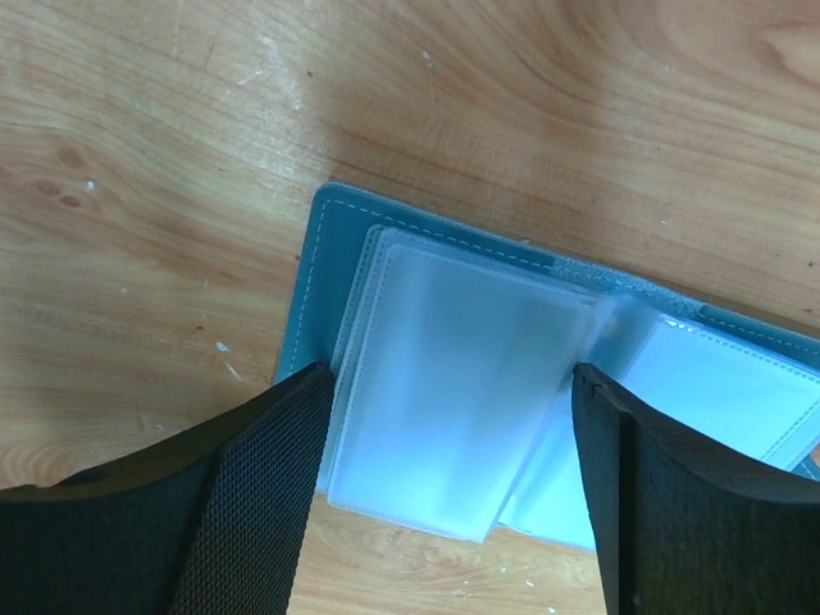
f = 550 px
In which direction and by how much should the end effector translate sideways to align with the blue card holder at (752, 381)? That's 0.082 m to the right.
